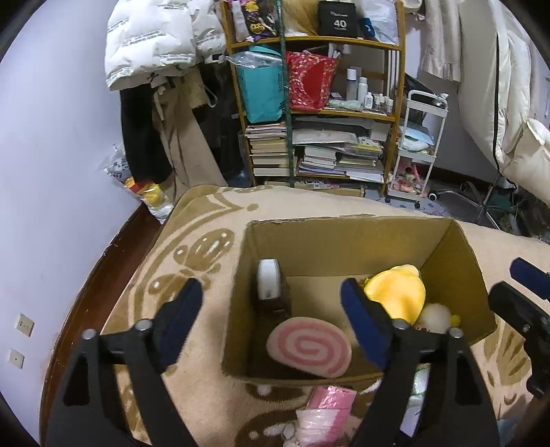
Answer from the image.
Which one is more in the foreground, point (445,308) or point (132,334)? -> point (132,334)
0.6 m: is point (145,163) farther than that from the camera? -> yep
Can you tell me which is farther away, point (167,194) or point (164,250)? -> point (167,194)
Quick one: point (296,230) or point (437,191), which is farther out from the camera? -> point (437,191)
